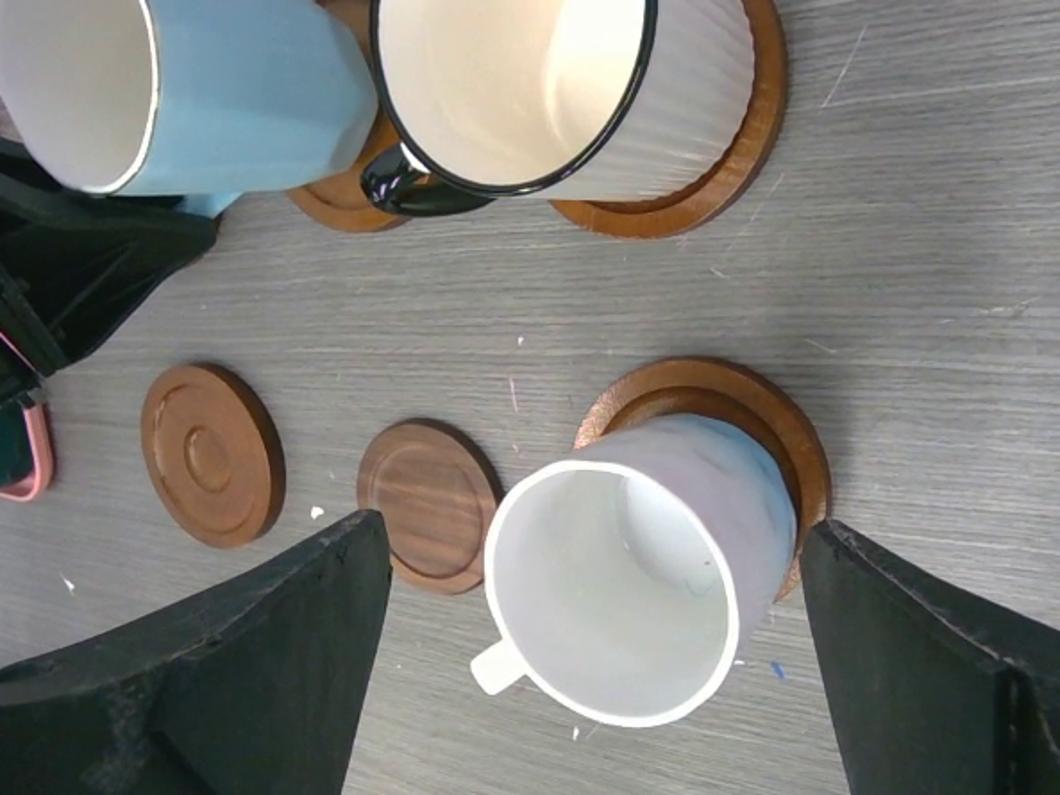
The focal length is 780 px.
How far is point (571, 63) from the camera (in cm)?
28.6
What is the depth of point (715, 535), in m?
0.219
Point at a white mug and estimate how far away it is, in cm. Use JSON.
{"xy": [558, 99], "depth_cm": 29.0}
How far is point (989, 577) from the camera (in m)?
0.279
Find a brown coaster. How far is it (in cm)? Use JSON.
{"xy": [683, 384], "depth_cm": 30.6}
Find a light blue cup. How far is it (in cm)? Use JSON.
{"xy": [199, 99], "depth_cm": 24.1}
